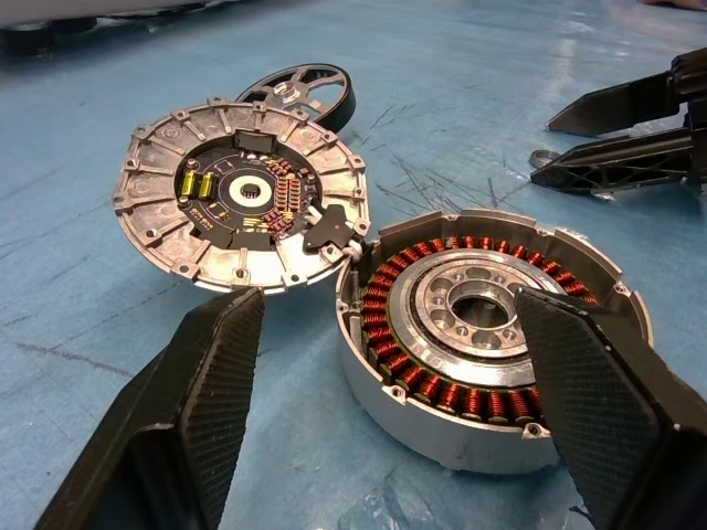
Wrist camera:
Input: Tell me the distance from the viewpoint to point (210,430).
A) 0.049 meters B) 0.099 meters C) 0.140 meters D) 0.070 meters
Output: D
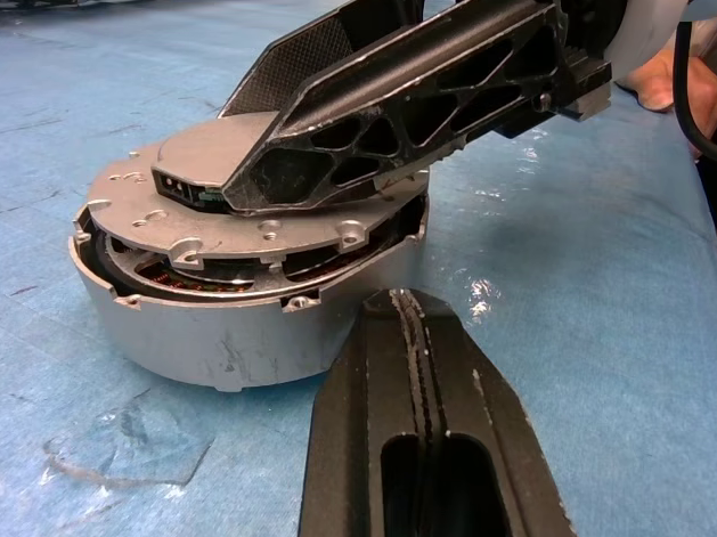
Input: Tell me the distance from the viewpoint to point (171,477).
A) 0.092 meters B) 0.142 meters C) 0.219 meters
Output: A
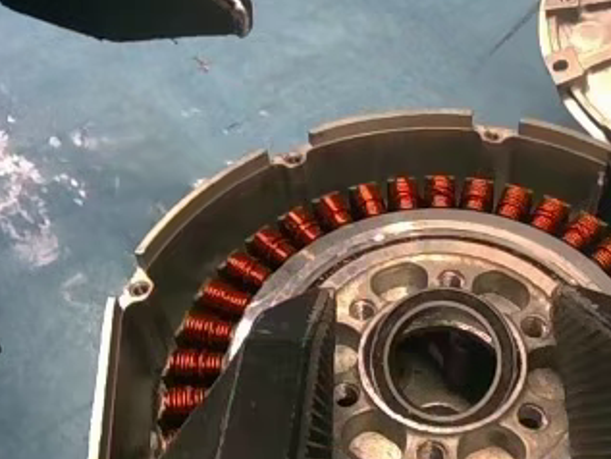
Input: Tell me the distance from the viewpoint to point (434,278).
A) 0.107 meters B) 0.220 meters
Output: A
